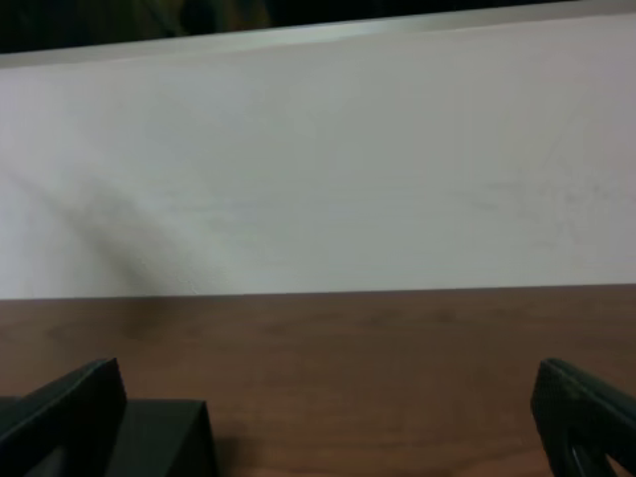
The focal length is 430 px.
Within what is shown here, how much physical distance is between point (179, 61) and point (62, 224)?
31.4cm

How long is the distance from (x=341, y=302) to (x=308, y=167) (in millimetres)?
198

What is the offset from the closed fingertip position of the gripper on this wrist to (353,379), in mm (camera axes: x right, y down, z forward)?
(36, 113, 356)

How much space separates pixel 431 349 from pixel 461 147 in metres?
0.267

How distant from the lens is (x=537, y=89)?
54.0 cm

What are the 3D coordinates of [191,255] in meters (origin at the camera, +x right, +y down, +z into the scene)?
(-0.192, 0.025, 0.657)

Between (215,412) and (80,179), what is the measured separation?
1.376 ft

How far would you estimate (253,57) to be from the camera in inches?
21.98

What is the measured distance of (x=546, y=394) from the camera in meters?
0.091

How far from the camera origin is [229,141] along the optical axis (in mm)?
594

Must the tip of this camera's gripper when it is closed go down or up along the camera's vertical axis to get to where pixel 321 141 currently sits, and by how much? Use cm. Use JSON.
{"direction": "up", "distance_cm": 16.6}

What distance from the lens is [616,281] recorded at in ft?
1.984

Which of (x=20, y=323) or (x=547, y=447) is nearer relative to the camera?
(x=547, y=447)

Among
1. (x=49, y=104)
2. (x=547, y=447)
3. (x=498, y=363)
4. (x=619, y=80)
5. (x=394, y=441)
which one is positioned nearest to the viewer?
(x=547, y=447)

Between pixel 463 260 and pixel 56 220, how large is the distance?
617mm

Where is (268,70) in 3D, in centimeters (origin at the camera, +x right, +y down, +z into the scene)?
(-6.5, -21.9, 56.1)

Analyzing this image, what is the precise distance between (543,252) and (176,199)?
533 millimetres

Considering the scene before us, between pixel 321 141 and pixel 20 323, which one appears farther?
pixel 20 323

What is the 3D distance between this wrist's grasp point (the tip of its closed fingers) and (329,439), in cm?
31.4

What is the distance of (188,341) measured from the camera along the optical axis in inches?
21.61

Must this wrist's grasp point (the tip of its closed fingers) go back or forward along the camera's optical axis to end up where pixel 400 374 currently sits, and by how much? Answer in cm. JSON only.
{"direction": "forward", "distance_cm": 35.9}

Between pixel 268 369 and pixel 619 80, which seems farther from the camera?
pixel 619 80

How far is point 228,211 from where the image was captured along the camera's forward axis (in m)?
0.627

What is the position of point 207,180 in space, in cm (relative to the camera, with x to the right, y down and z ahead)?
(-15.7, -8.2, 61.5)

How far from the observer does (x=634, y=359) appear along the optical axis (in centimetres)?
44.5

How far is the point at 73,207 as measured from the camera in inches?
25.68

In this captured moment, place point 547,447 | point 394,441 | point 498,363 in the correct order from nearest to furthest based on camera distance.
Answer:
point 547,447
point 394,441
point 498,363
